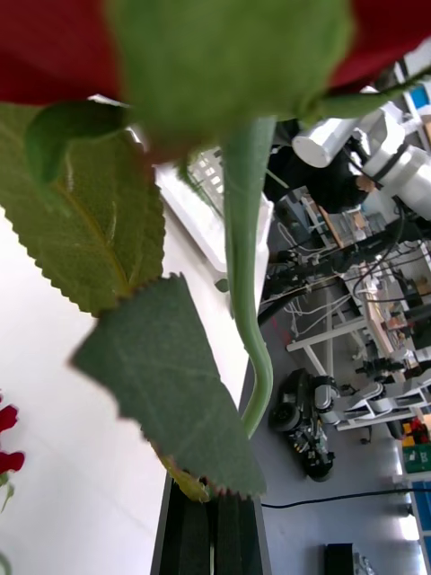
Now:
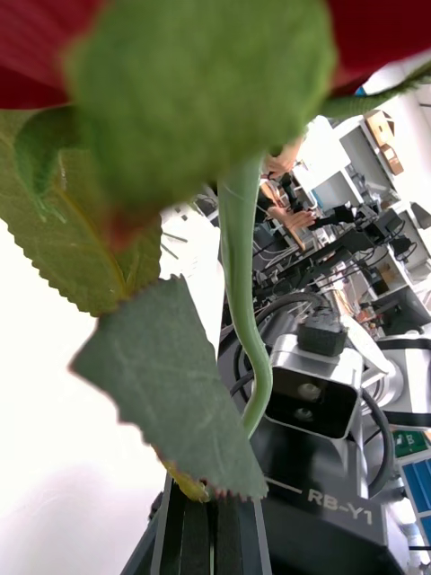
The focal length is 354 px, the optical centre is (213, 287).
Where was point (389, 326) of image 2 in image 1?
[419, 337]
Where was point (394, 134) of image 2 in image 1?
out of view
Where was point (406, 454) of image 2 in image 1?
[417, 470]
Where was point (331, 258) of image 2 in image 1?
[377, 245]
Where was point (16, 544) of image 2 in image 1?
[92, 418]
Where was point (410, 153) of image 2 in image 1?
out of view
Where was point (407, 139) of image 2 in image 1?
out of view
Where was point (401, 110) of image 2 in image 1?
out of view
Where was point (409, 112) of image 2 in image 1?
out of view
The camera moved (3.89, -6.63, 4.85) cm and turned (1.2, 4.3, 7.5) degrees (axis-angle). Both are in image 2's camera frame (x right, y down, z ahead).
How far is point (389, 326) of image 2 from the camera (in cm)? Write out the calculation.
Same point in image 1: (419, 337)
Lens distortion: small
Without the rotation = (419, 337) rotated by (-1.2, -4.3, -7.5) degrees = (390, 318)
Shift in y = 318 - 326 = -8 px, too small to triangulate
Depth by eye: about 290.9 cm
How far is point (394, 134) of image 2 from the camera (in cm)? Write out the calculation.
Same point in image 1: out of view, so can't triangulate
Depth by eye: about 388.5 cm
